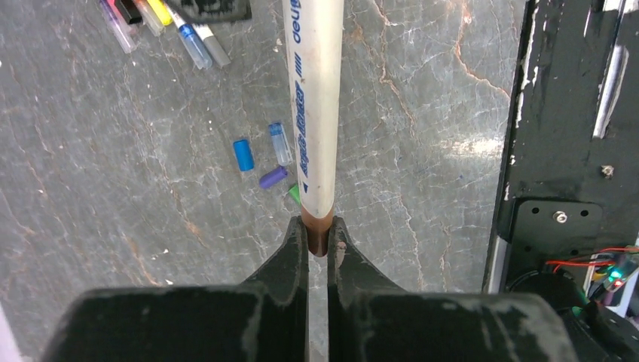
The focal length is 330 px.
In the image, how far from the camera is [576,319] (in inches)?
8.48

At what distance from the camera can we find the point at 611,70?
0.848 feet

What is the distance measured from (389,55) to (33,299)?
0.618 meters

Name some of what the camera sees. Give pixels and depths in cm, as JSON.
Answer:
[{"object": "tabletop", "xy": [114, 227], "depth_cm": 41.8}, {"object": "pen", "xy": [313, 99], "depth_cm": 7.8}]

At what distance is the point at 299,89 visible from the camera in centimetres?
7.8

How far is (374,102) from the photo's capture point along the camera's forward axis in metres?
0.306

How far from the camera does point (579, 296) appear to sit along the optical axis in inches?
10.26

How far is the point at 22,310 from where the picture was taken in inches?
20.03

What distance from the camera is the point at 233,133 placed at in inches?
13.54

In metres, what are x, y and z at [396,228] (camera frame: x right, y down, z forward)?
(0.075, 0.049, 0.341)

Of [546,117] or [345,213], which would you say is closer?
[546,117]

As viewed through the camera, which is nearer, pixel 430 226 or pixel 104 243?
pixel 430 226

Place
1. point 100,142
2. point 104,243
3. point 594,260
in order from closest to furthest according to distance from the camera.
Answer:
point 594,260 → point 100,142 → point 104,243

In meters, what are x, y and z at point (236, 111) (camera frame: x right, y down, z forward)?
(-0.091, -0.072, 0.336)

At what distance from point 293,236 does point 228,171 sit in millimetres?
264

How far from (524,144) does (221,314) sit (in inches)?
12.72

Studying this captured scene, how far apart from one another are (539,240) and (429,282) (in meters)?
0.114

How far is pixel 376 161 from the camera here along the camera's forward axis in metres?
0.323
